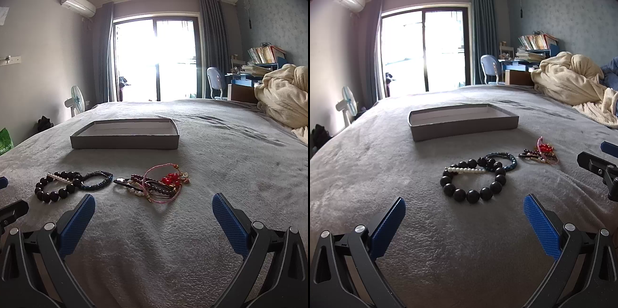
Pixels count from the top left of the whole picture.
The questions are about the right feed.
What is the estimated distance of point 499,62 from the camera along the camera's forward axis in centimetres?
137.9

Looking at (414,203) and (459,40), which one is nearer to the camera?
(414,203)

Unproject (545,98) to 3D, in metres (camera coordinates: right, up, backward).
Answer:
(0.670, 0.462, -1.004)

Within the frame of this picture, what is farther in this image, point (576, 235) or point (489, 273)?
point (489, 273)

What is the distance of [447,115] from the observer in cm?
50.6

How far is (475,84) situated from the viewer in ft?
7.950

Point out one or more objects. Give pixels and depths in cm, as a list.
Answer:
- bed [369,166]: 22.9 cm
- grey box [465,123]: 33.9 cm

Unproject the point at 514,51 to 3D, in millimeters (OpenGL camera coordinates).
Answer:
(926, 1899, -2084)

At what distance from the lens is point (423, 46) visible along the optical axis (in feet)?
7.183

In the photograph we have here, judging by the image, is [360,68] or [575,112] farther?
[360,68]

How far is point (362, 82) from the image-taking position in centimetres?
190.9

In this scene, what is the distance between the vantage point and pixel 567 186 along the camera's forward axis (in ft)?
0.536

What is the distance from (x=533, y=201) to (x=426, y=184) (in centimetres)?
13.6

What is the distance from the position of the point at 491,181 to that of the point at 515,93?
3.492ft

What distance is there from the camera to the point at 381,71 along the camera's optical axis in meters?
2.087

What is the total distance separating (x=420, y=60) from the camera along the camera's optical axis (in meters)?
2.416

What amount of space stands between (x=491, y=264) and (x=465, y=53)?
296.9 cm

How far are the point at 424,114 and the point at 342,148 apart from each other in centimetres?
29.6
